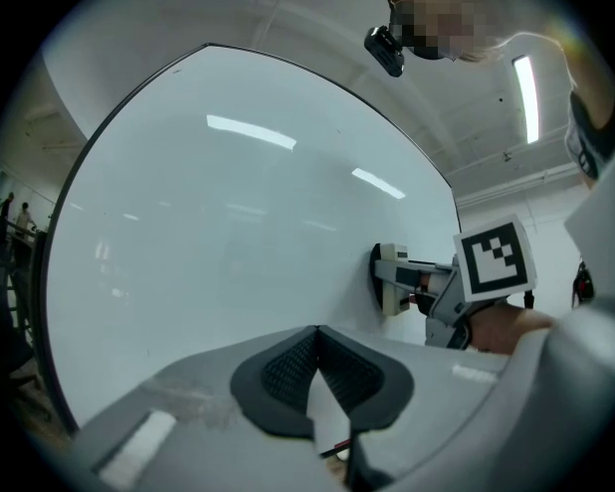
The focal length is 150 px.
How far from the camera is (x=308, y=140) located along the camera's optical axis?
233mm

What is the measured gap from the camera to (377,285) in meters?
0.22

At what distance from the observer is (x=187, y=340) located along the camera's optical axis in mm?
121

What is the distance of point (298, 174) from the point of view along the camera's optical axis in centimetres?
21.3

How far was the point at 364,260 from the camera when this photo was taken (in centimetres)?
24.3

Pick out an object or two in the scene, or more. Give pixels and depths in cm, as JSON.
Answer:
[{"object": "board", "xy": [241, 239], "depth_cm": 16.6}, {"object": "eraser", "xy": [390, 298], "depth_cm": 20.1}]

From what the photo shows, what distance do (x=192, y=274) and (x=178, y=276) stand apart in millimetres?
16

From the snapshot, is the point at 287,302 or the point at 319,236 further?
the point at 319,236

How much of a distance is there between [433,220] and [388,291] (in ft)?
1.31

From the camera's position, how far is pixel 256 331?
0.510 feet

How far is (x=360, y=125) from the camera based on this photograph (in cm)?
31.7

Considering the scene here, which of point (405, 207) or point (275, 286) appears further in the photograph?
point (405, 207)

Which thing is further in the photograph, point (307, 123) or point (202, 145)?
point (307, 123)

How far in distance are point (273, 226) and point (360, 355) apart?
16.2 centimetres

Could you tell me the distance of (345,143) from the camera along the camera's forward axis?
0.899 ft

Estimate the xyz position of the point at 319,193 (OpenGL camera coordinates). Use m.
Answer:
(0.019, 0.081, -0.224)

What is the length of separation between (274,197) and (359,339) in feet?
0.59

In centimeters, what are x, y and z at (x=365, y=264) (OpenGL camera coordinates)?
(9.8, -3.2, -24.3)
